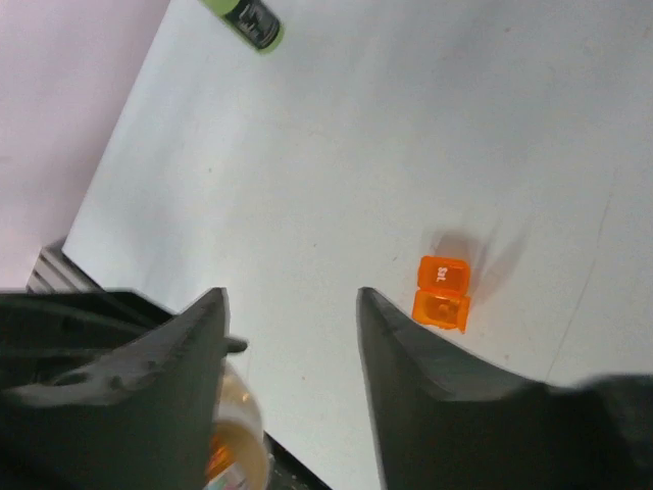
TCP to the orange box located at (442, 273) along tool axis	13.4 cm
